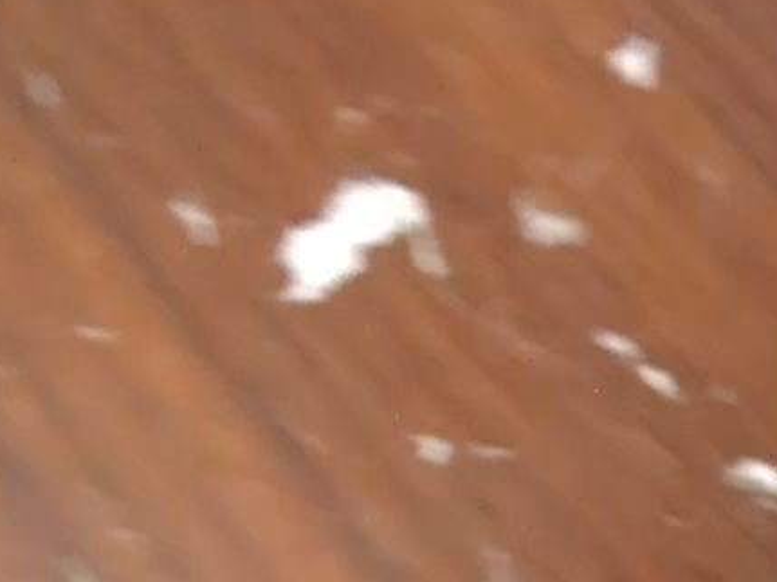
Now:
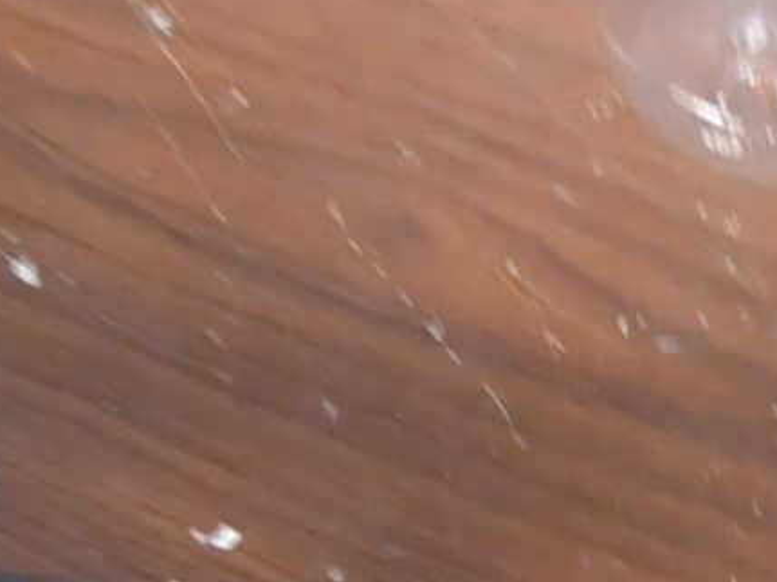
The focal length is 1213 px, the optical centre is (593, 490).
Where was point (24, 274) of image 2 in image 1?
out of view
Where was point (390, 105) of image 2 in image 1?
out of view
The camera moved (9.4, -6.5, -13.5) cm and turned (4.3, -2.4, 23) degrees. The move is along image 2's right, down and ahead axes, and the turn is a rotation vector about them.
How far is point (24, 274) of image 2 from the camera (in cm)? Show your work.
Same point in image 1: out of view, so can't triangulate
Estimated depth: about 28.6 cm
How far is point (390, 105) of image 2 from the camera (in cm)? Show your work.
Same point in image 1: out of view, so can't triangulate
Estimated depth: about 29.6 cm
